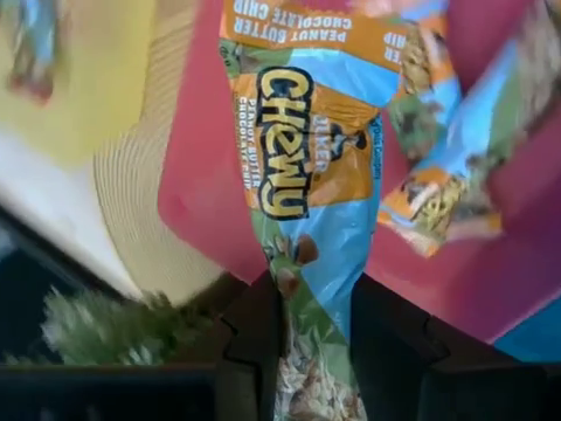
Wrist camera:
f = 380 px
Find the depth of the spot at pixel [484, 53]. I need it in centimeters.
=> 17.0
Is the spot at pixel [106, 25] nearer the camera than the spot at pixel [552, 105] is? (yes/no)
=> no
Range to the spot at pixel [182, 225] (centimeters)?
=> 23.3
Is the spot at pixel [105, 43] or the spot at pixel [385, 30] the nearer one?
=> spot at pixel [385, 30]
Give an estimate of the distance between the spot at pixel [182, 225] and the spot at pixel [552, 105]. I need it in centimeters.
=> 19.8
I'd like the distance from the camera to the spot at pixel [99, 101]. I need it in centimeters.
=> 26.2
